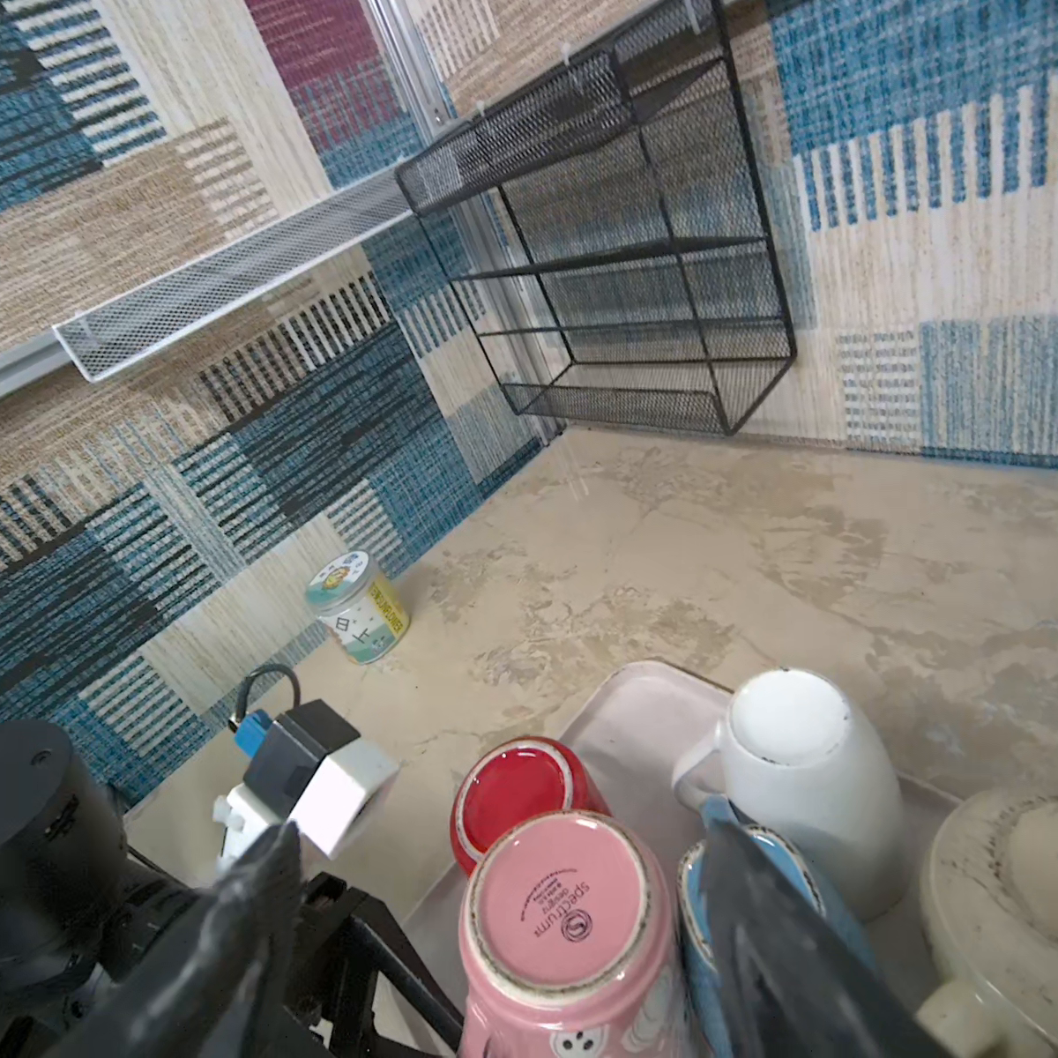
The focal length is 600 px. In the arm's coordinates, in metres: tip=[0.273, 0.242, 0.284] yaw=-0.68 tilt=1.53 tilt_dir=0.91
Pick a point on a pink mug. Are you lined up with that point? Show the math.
Pink mug: pixel (568, 938)
Going straight down, the gripper lands: below the picture
Error right in the picture ≈ -0.033 m
Error up in the picture ≈ 0.058 m
Picture right, in the arm's axes = (cos(yaw), sin(yaw)) = (cos(-0.68), sin(-0.68)) = (0.778, -0.629)
Picture up, in the arm's axes = (-sin(yaw), cos(yaw)) = (0.629, 0.778)
Move = error right × picture right + error up × picture up = -0.033 × (0.778, -0.629) + 0.058 × (0.629, 0.778) = (0.011, 0.066) m
Target = tip + move = (0.273, 0.242) + (0.011, 0.066) = (0.284, 0.308) m
Distance to move = √(0.011² + 0.066²) = 0.067 m
Lined up (within 0.02 m)? 0.067 ≥ 0.02, so no
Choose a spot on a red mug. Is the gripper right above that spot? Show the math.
Red mug: pixel (526, 780)
Going straight down, the gripper lands: below the picture
Error right in the picture ≈ -0.069 m
Error up in the picture ≈ 0.172 m
Picture right, in the arm's axes = (cos(yaw), sin(yaw)) = (cos(-0.68), sin(-0.68)) = (0.778, -0.629)
Picture up, in the arm's axes = (-sin(yaw), cos(yaw)) = (0.629, 0.778)
Move = error right × picture right + error up × picture up = -0.069 × (0.778, -0.629) + 0.172 × (0.629, 0.778) = (0.055, 0.177) m
Target = tip + move = (0.273, 0.242) + (0.055, 0.177) = (0.328, 0.419) m
Distance to move = √(0.055² + 0.177²) = 0.185 m
Lined up (within 0.02 m)? 0.185 ≥ 0.02, so no
